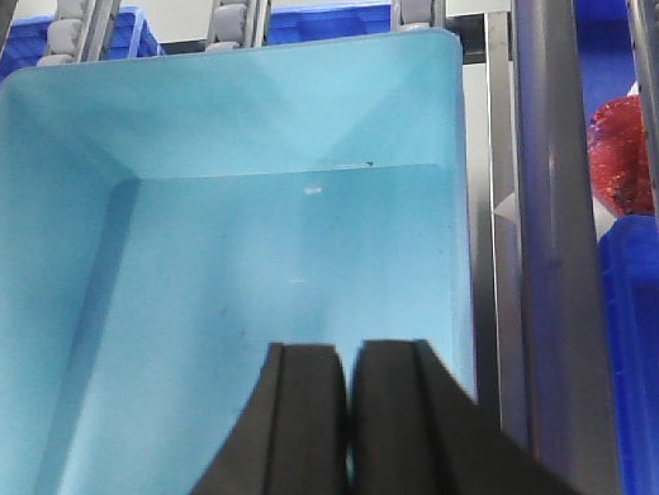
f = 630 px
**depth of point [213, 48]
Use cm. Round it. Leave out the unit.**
37

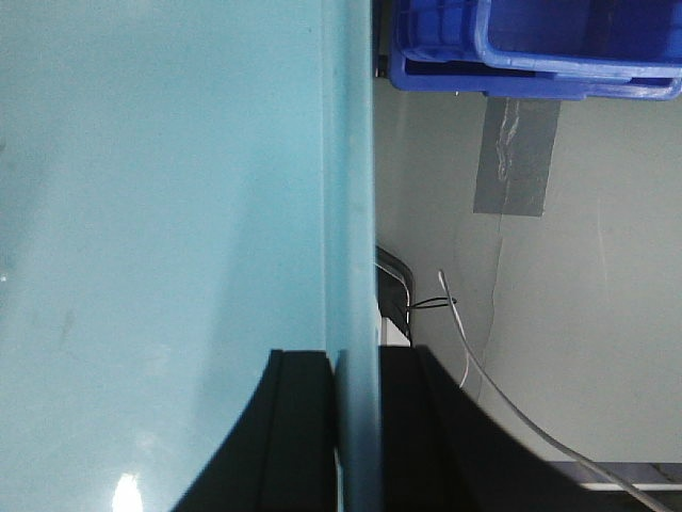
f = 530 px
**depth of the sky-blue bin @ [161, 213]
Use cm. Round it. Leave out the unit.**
17

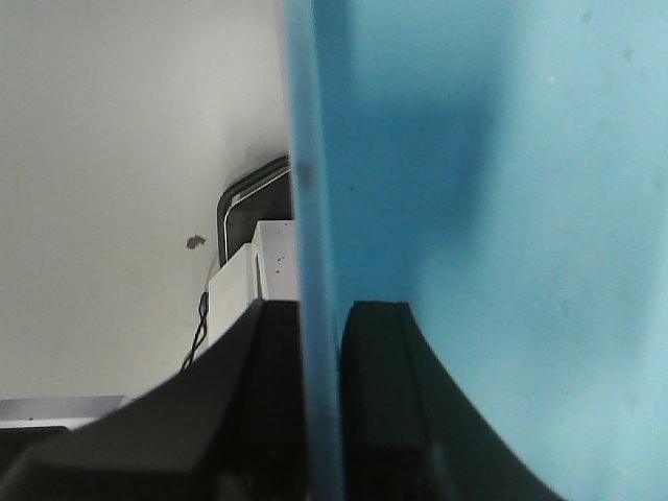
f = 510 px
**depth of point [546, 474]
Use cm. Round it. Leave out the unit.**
19

